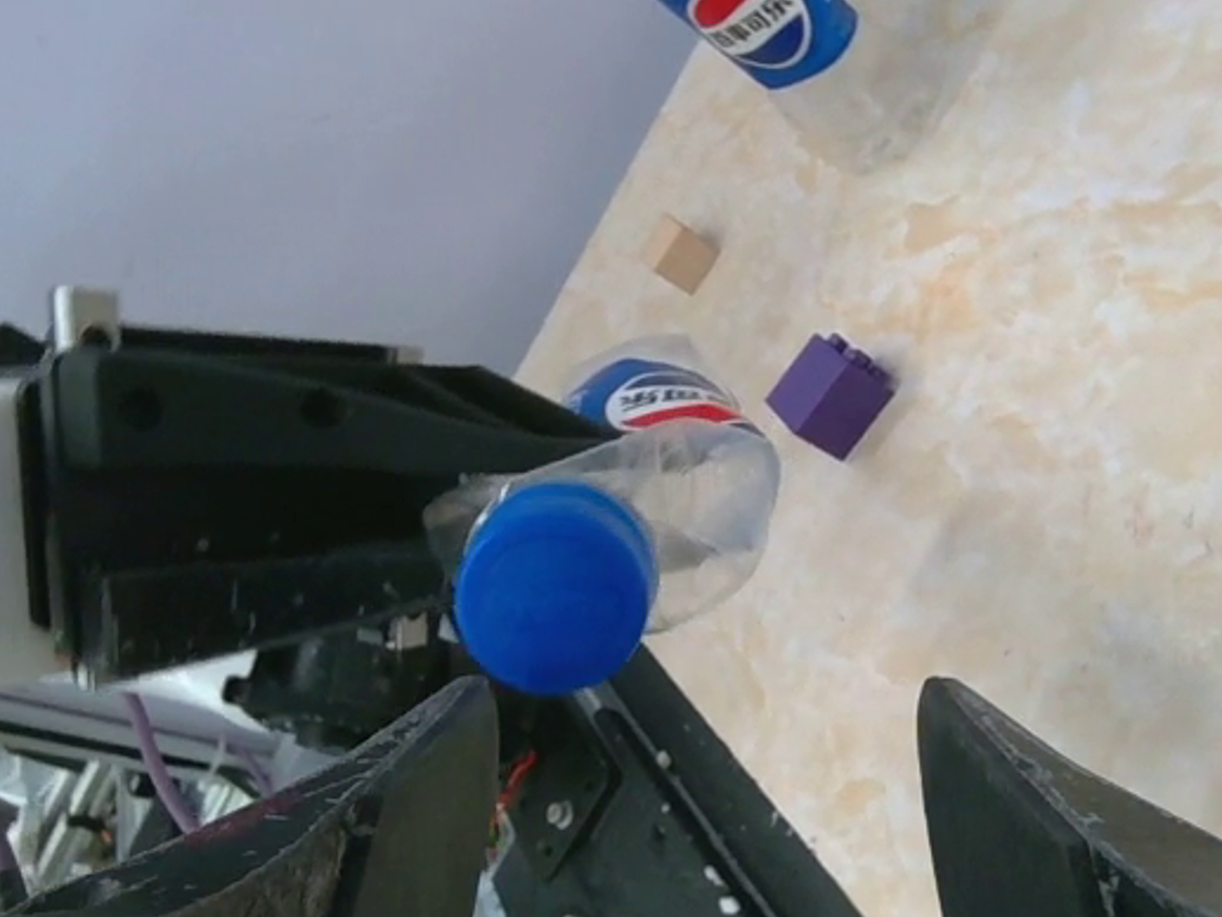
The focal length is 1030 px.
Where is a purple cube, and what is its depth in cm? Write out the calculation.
Position in the image: (835, 388)
Endpoints: (799, 436), (863, 354)
Apparent size = sqrt((863 - 799)^2 + (436 - 354)^2) = 104 px
Real size ≈ 4.4 cm
Depth = focal length * real size / apparent size = 1030 * 4.4 / 104 = 43.6 cm
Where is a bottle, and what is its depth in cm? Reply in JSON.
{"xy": [849, 81], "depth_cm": 45.8}
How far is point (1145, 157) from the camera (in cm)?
38.7
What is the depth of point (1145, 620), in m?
0.33
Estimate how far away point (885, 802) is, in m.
0.38
